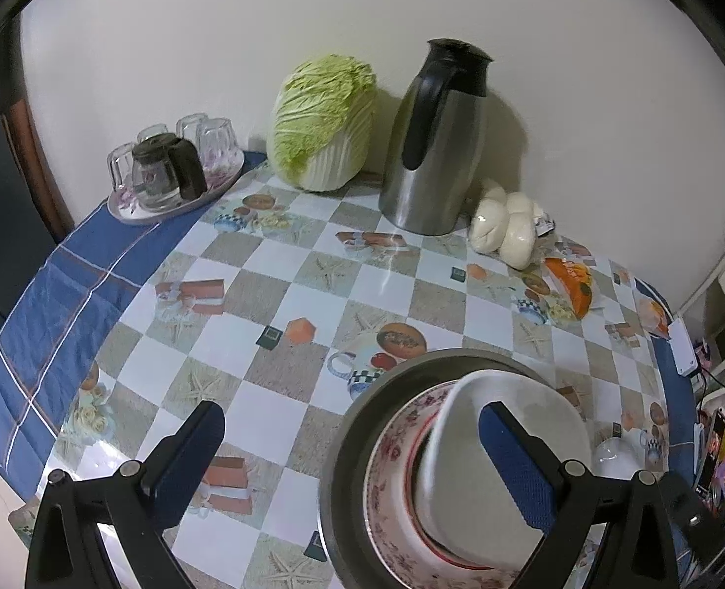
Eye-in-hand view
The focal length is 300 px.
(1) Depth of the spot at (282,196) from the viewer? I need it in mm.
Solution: 440 mm
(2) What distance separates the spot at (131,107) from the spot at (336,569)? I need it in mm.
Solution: 909 mm
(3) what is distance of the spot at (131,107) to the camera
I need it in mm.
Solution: 472 mm
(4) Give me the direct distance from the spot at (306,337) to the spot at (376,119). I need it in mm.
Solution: 381 mm
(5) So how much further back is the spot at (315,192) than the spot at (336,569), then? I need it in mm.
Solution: 334 mm
